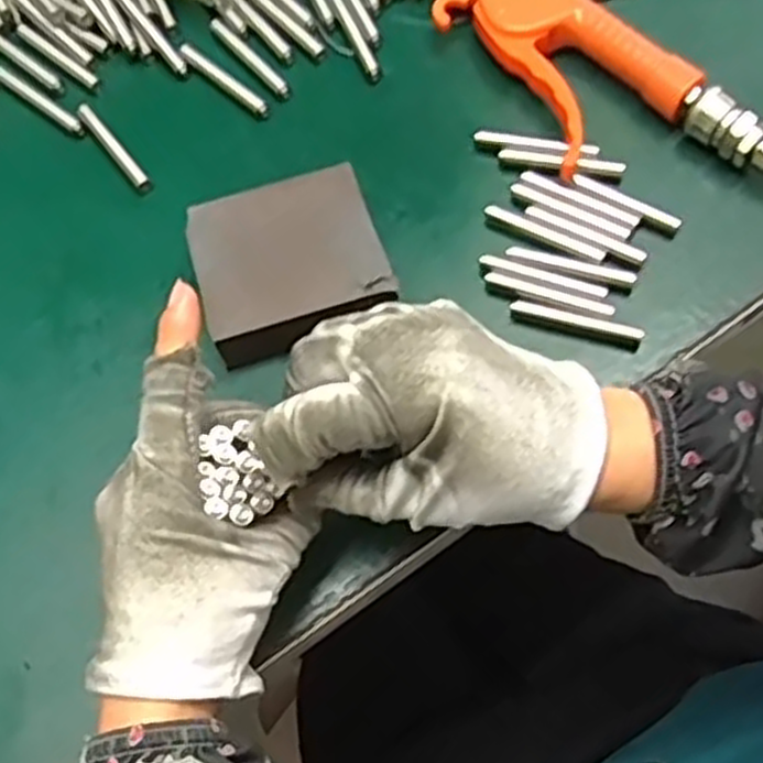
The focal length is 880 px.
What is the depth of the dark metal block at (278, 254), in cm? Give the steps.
Edges: (199, 292), (378, 233)
True size ≈ 8.3 cm
Apparent size = √((378 − 199)² + (292 − 233)²) = 188 px
Depth = focal length × true size / apparent size = 880 × 8.3 / 188 = 38.9 cm
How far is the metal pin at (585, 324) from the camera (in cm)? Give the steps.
Edges: (509, 306), (642, 340)
True size ≈ 6.0 cm
Apparent size = √((642 − 509)² + (340 − 306)²) = 137 px
Depth = focal length × true size / apparent size = 880 × 6.0 / 137 = 38.5 cm
